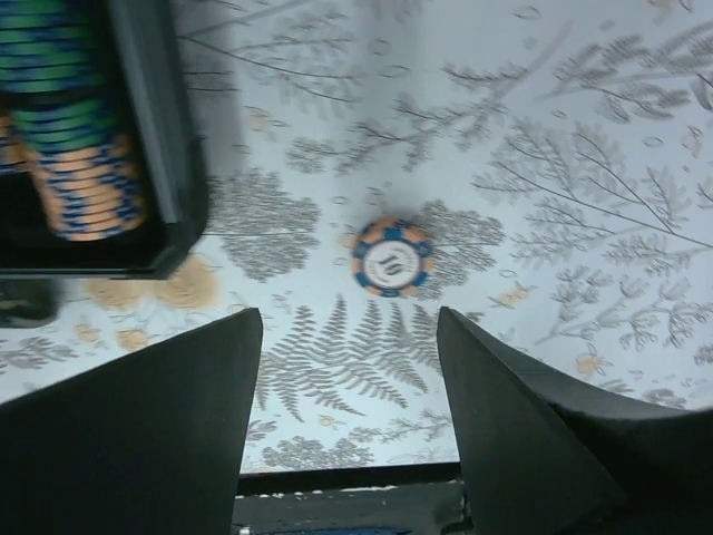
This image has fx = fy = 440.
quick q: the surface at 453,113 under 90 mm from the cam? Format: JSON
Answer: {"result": false}
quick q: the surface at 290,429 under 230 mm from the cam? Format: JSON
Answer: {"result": false}
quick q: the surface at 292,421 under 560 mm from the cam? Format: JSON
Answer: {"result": true}
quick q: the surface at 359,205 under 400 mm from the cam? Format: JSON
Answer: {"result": true}
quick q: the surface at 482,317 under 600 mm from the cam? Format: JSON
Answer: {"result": true}
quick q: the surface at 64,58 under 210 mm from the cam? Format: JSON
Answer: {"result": true}
